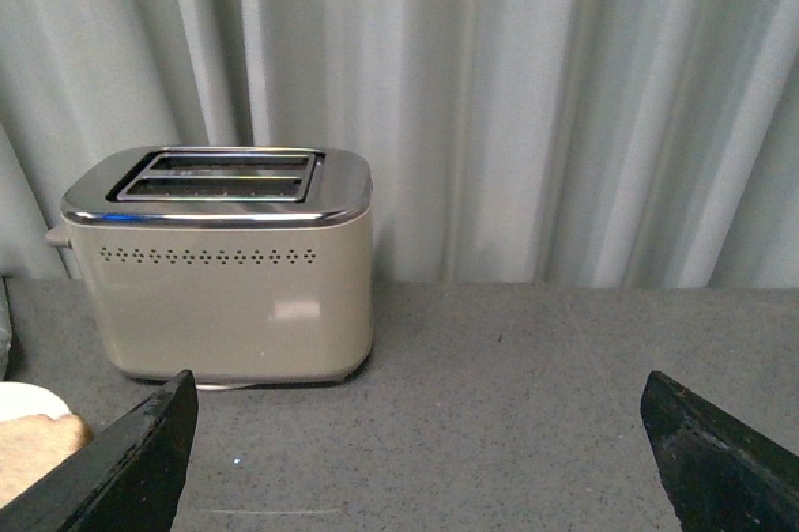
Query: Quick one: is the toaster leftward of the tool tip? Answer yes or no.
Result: Yes
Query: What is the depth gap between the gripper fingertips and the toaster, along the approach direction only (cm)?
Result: Looks like 29.0cm.
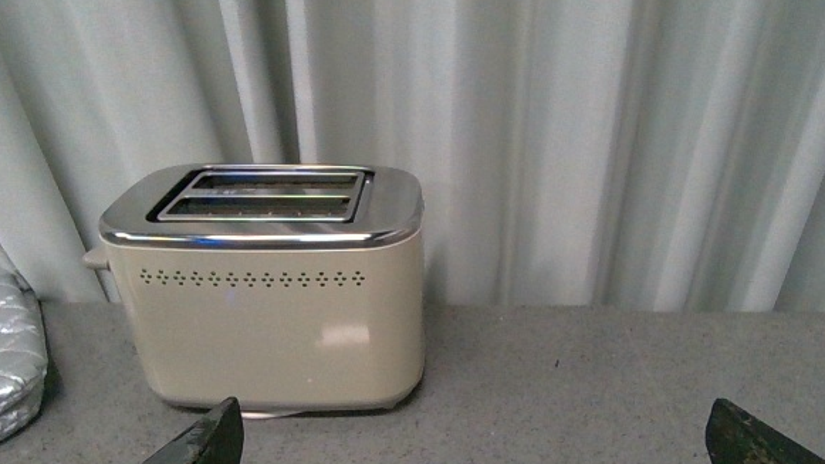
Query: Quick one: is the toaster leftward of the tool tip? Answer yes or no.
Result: Yes
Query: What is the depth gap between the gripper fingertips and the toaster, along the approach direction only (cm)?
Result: Looks like 29.0cm.
